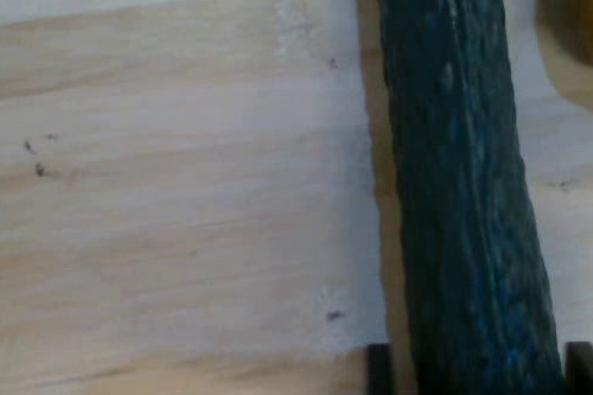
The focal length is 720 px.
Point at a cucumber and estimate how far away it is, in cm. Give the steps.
Location: (478, 292)
Edge pixels: (403, 243), (534, 221)
Span in the image = √((534 − 403)² + (243 − 221)²) = 133 px
Actual span ≈ 3.4 cm
Depth = focal length × actual span ÷ span in the image = 720 × 3.4 ÷ 133 = 18.4 cm
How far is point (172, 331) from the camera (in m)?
0.210
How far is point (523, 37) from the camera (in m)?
0.233
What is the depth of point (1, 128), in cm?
21.7
